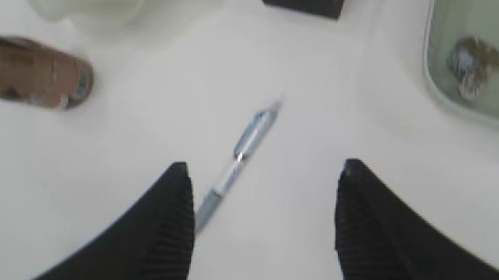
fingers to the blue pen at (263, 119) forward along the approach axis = 9.3 in.
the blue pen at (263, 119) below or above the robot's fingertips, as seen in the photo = Above.
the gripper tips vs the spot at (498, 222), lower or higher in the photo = Higher.
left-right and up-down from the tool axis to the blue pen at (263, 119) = Right by 0.2 in, down by 4.6 in.
